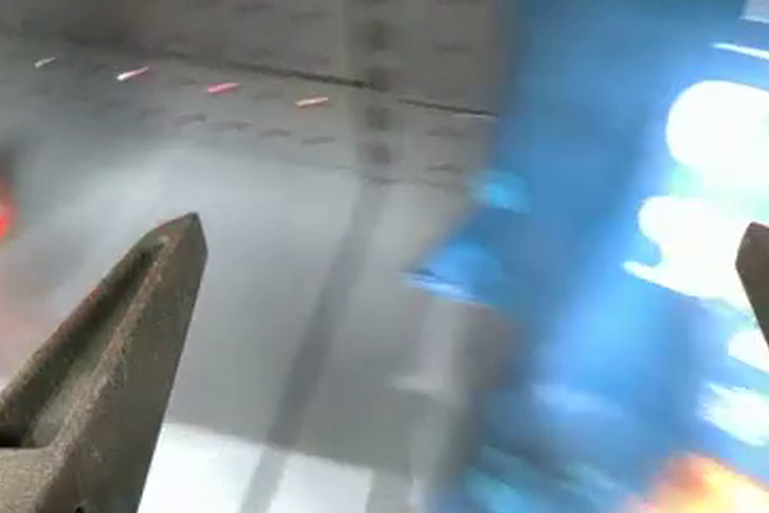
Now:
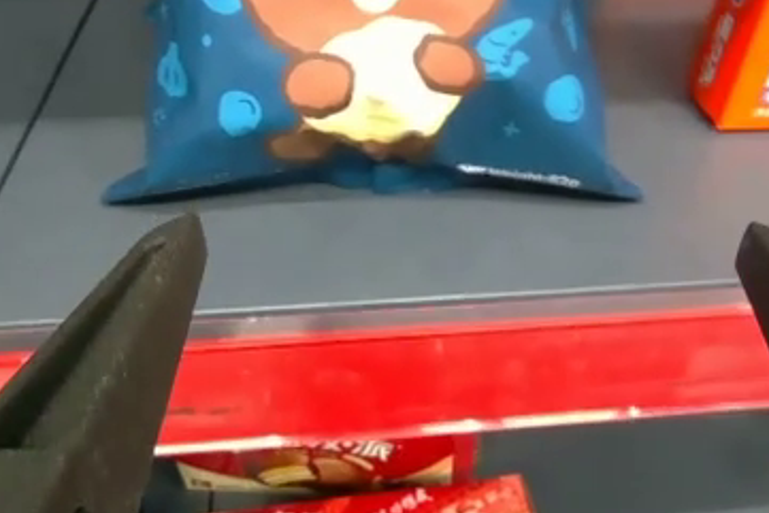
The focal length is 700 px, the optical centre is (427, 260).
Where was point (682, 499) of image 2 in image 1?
out of view
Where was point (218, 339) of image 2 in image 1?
out of view
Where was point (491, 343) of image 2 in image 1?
out of view
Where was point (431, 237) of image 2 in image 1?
out of view
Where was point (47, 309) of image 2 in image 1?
out of view
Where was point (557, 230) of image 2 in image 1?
out of view
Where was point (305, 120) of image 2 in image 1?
out of view
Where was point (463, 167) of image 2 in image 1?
out of view
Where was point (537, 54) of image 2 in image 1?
out of view
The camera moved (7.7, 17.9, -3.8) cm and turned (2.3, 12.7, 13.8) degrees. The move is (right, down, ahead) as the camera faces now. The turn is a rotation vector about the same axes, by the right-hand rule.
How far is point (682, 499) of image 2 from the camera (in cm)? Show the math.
Match in image 1: out of view, so can't triangulate
Depth by eye ≈ 65.6 cm
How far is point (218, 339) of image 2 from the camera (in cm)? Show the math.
Match in image 1: out of view, so can't triangulate
Depth by eye ≈ 22.8 cm
